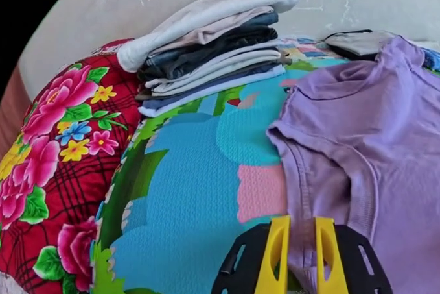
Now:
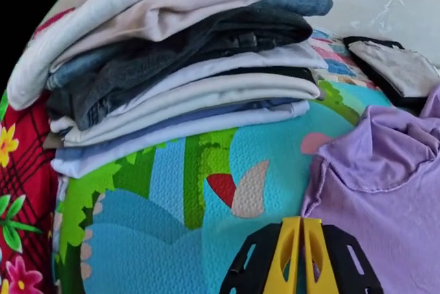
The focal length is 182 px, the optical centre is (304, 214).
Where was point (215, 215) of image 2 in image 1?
[229, 110]
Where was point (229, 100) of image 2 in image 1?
[238, 68]
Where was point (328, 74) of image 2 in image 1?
[305, 58]
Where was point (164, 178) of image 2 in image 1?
[207, 105]
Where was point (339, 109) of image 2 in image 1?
[307, 69]
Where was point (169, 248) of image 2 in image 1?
[203, 123]
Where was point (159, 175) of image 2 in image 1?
[204, 105]
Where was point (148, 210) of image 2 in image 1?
[196, 115]
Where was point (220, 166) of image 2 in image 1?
[235, 96]
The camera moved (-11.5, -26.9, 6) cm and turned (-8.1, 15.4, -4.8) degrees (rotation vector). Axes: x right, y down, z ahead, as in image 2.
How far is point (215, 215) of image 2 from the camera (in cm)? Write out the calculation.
In image 1: (229, 110)
Lens distortion: too large to triangulate
Depth by eye ≈ 17.8 cm
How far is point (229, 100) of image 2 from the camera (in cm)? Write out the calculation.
In image 1: (238, 68)
Lens distortion: too large to triangulate
Depth by eye ≈ 16.8 cm
